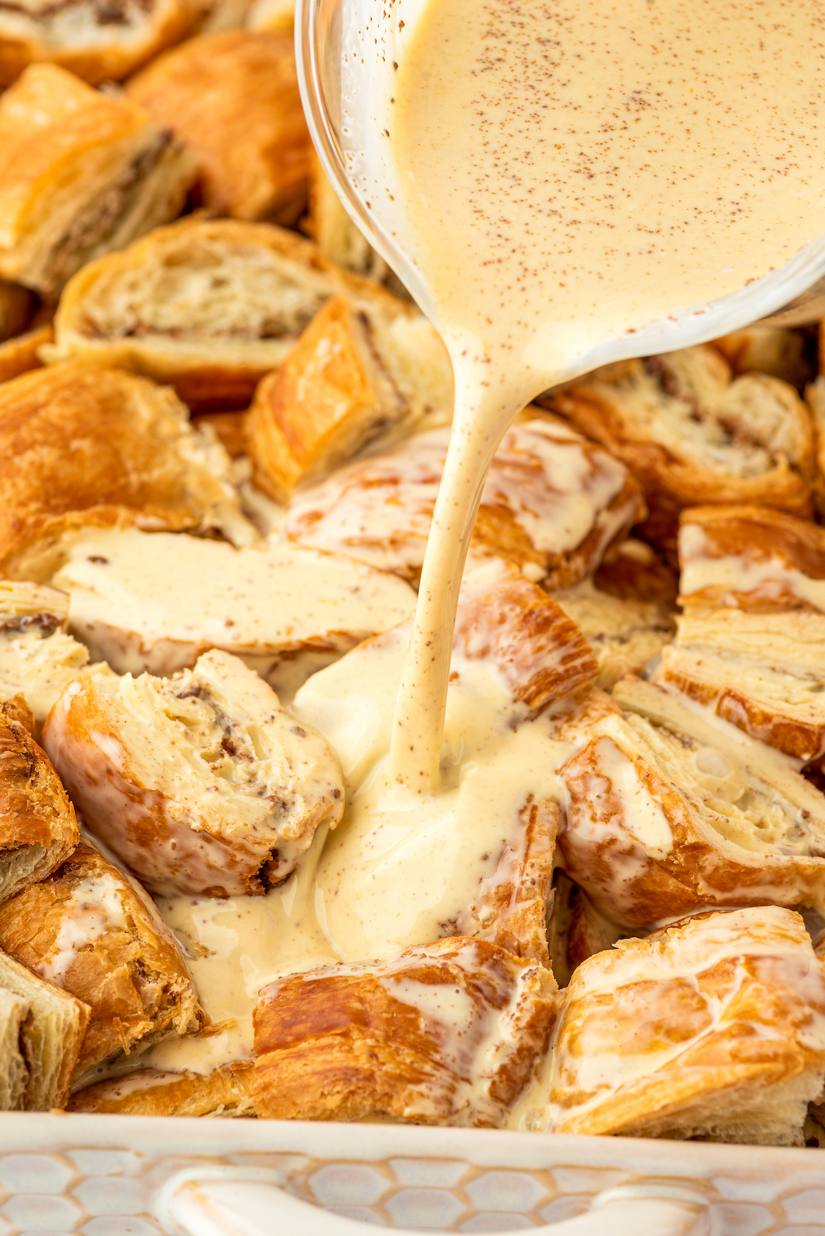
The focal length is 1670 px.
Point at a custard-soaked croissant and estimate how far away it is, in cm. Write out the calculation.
Location: (207, 306)
Endpoints: (55, 322), (407, 306)
Span in pixels = √((407 − 55)² + (322 − 306)²) = 352 px
True span ≈ 7.0 cm
Distance = focal length × true span / span in pixels = 1670 × 7.0 / 352 = 33.2 cm
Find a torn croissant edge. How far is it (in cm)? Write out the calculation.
Location: (403, 1036)
Endpoints: (255, 1061), (554, 1014)
Span in pixels = √((554 − 255)² + (1061 − 1014)²) = 303 px
True span ≈ 4.0 cm
Distance = focal length × true span / span in pixels = 1670 × 4.0 / 303 = 22.0 cm
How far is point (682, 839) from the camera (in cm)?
23.3
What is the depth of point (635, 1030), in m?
0.216
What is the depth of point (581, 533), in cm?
28.6
